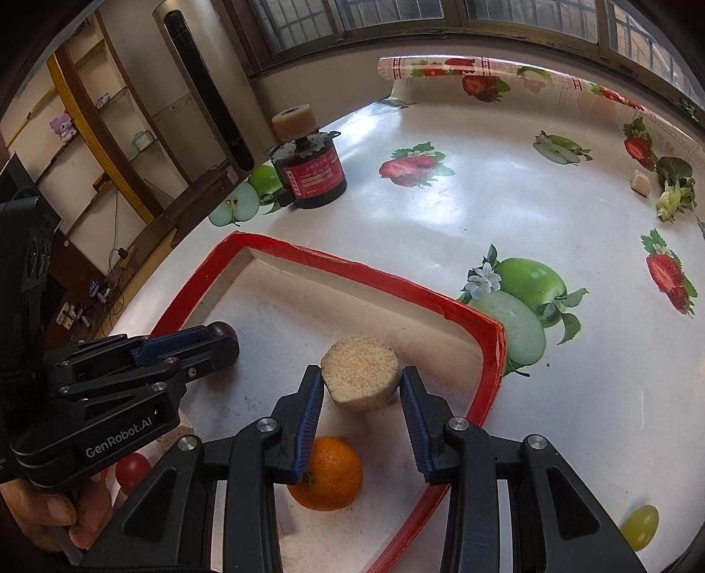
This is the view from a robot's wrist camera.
### the depth at the orange round citrus fruit at (328, 474)? Round it.
9 centimeters.

### Which object has the greater depth, the surface at (513, 407) or the surface at (540, 260)?
The surface at (540, 260).

### Next, the distance between the surface at (209, 275) and the orange round citrus fruit at (328, 474). Round it.
17 centimeters.

### Out of the surface at (494, 444) and the surface at (392, 217), which one is the farther away?
The surface at (392, 217).

### What distance is the surface at (545, 446) from the camera at? Round it.
6 centimeters.

### Please tell me the depth of the surface at (202, 169) as seen from the camera. Round it.
158 centimeters.

